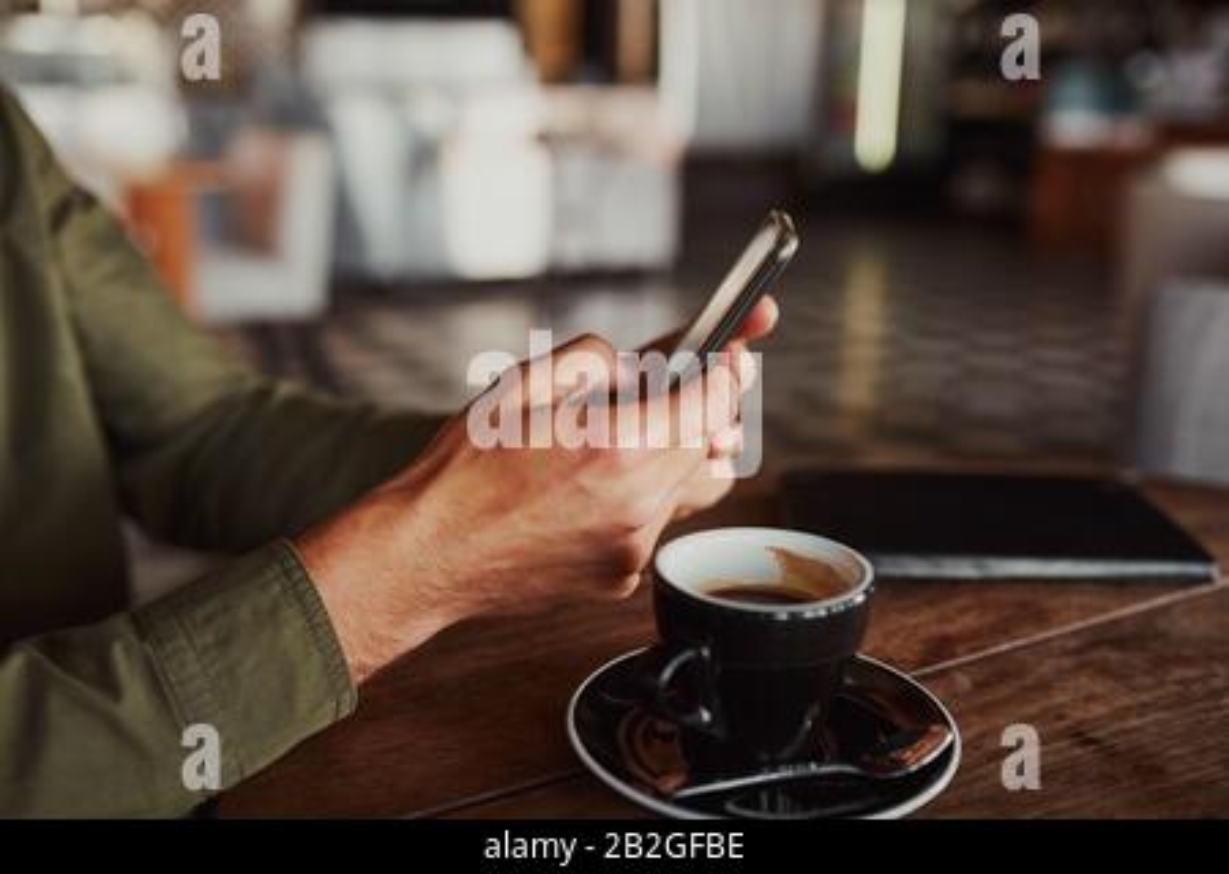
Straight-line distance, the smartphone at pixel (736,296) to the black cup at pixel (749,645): 6.1 in.
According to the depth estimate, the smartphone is 32.5 in from the camera.
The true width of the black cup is 3.6 in.
